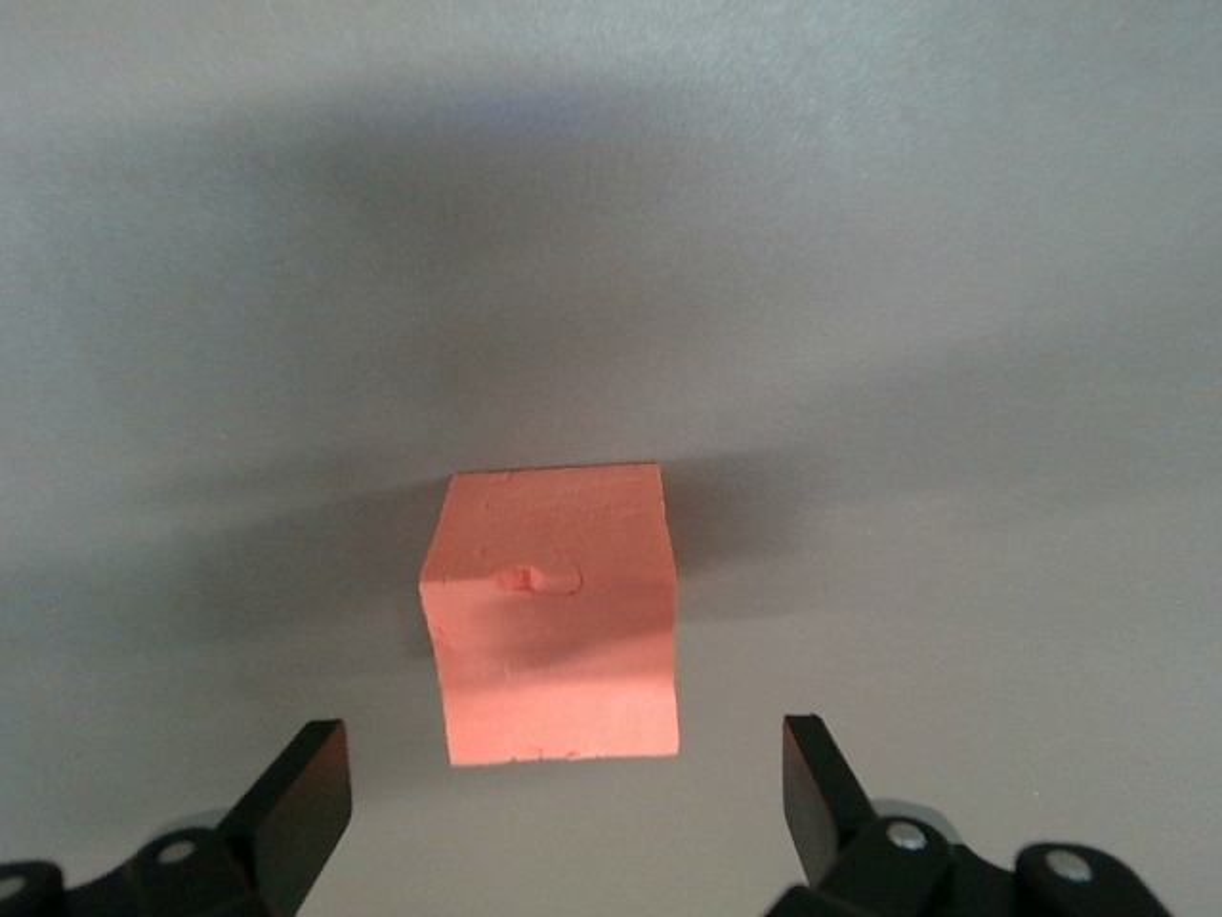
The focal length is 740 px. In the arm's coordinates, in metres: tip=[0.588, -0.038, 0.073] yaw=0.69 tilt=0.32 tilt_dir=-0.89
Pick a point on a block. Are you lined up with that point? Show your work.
Block: at (548, 597)
Going straight down, the gripper lands at: (572, 648)
Error right in the image ≈ -0.005 m
Error up in the image ≈ 0.016 m
Image right, in the arm's axes = (cos(yaw), sin(yaw)) = (cos(0.69), sin(0.69)) = (0.771, 0.637)
Image up, in the arm's axes = (-sin(yaw), cos(yaw)) = (-0.637, 0.771)
Move = error right * image right + error up * image up = -0.005 * (0.771, 0.637) + 0.016 * (-0.637, 0.771) = (-0.014, 0.009) m
Target = tip + move = (0.588, -0.038) + (-0.014, 0.009) = (0.574, -0.029) m
Length of the move = sqrt((-0.014)^2 + 0.009^2) = 0.017 m
Lined up (within 0.02 m)? 0.017 < 0.02, so yes
